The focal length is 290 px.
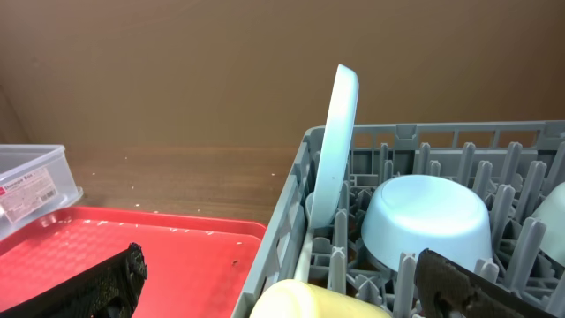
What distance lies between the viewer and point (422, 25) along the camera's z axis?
495 millimetres

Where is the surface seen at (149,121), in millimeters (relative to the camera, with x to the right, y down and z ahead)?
(-330, -92, 722)

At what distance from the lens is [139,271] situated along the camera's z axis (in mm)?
91

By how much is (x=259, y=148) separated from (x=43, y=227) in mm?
410

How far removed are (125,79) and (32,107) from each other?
13.75 inches

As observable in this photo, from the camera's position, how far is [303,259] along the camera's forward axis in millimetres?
284

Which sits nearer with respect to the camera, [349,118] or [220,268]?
[349,118]

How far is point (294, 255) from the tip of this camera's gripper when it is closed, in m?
0.195

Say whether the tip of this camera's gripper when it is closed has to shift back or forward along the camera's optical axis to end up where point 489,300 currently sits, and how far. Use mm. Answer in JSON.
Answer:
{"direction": "back", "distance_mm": 32}

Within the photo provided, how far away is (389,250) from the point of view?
0.251m

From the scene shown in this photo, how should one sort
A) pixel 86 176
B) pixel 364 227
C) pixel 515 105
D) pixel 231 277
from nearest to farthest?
pixel 364 227 < pixel 231 277 < pixel 515 105 < pixel 86 176

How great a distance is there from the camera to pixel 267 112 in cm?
63.4

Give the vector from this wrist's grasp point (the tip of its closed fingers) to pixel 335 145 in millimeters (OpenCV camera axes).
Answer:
(41, -44, 114)

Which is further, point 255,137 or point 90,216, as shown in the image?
point 255,137

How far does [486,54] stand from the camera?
1.613ft

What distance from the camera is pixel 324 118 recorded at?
0.610m

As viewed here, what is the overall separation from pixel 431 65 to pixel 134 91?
65.4cm

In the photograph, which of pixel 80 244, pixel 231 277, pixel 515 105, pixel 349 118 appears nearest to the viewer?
pixel 349 118

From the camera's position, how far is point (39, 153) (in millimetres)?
516

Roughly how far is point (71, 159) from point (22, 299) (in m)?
0.494

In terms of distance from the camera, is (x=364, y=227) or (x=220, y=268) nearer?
(x=364, y=227)

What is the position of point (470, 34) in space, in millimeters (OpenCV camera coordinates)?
(325, -210, 485)

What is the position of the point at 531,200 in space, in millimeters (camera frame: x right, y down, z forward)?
(288, 49, 326)

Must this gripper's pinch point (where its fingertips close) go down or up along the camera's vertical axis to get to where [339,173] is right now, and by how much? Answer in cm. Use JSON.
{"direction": "up", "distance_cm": 2.3}

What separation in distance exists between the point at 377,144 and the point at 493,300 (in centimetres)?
39.4

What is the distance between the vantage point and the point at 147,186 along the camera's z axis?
549mm

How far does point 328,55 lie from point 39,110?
81.2cm
